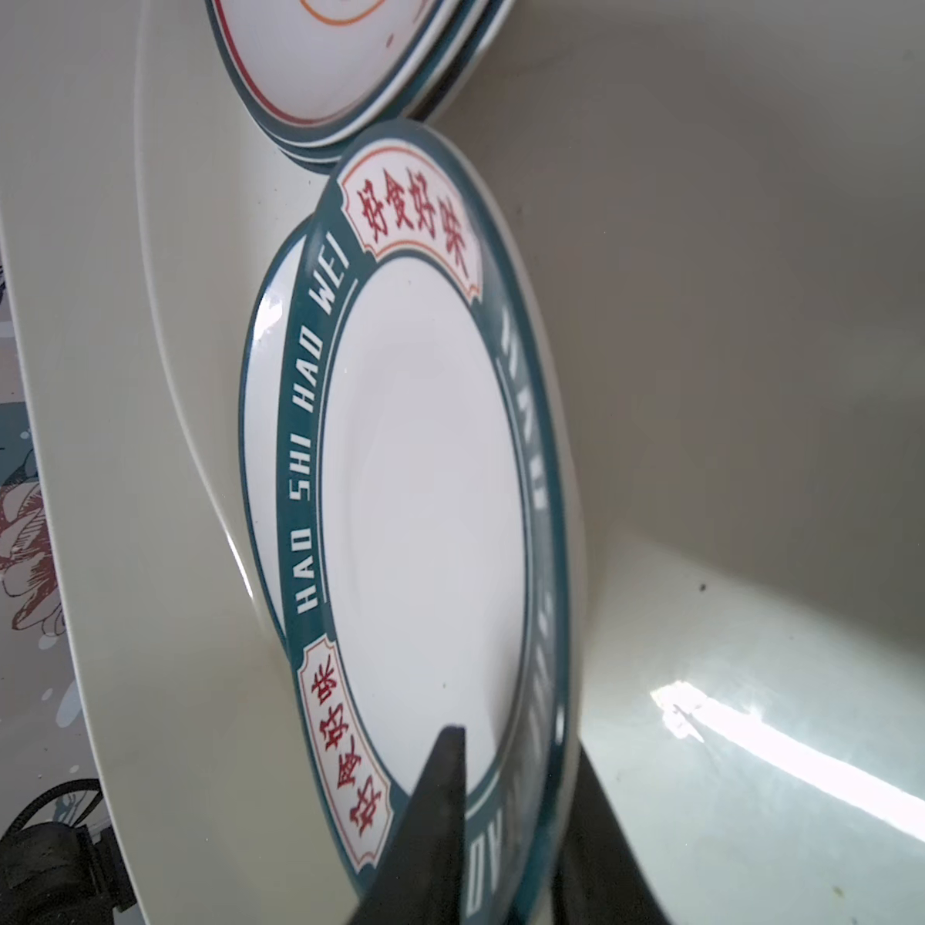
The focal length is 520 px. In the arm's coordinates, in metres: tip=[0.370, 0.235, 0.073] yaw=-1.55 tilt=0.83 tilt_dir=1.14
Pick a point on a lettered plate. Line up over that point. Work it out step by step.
Lettered plate: pixel (423, 576)
Going straight down, the gripper lands at: (640, 648)
Error right in the picture: about -0.053 m
Error up in the picture: about 0.011 m
Picture right, in the arm's axes = (cos(yaw), sin(yaw)) = (cos(-1.55), sin(-1.55)) = (0.021, -1.000)
Picture up, in the arm's axes = (-sin(yaw), cos(yaw)) = (1.000, 0.021)
Move = error right * picture right + error up * picture up = -0.053 * (0.021, -1.000) + 0.011 * (1.000, 0.021) = (0.010, 0.053) m
Goal = tip + move = (0.370, 0.235) + (0.010, 0.053) = (0.380, 0.288) m
Length of the move = sqrt(0.010^2 + 0.053^2) = 0.054 m
Lined up before moving (within 0.02 m)? 0.054 >= 0.02, so no
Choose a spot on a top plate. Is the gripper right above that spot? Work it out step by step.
Top plate: pixel (320, 59)
Going straight down, the gripper lands at: (640, 648)
Error right in the picture: about -0.100 m
Error up in the picture: about 0.152 m
Picture right, in the arm's axes = (cos(yaw), sin(yaw)) = (cos(-1.55), sin(-1.55)) = (0.021, -1.000)
Picture up, in the arm's axes = (-sin(yaw), cos(yaw)) = (1.000, 0.021)
Move = error right * picture right + error up * picture up = -0.100 * (0.021, -1.000) + 0.152 * (1.000, 0.021) = (0.150, 0.103) m
Goal = tip + move = (0.370, 0.235) + (0.150, 0.103) = (0.520, 0.338) m
Length of the move = sqrt(0.150^2 + 0.103^2) = 0.182 m
Lined up (within 0.02 m)? 0.182 >= 0.02, so no
